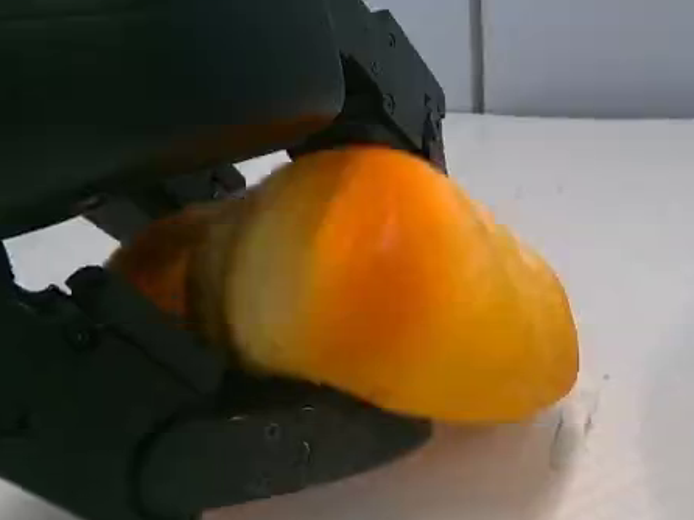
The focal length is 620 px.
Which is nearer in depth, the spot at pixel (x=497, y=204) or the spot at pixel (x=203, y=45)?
spot at pixel (x=203, y=45)
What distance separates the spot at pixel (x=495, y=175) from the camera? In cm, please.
34.7
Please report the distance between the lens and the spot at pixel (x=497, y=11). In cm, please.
42.5
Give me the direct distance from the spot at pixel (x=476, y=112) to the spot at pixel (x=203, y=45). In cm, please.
43.8
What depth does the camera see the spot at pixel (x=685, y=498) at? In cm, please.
13.6
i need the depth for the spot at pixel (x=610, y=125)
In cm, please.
40.9
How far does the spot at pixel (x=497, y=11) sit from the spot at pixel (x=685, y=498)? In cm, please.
36.8
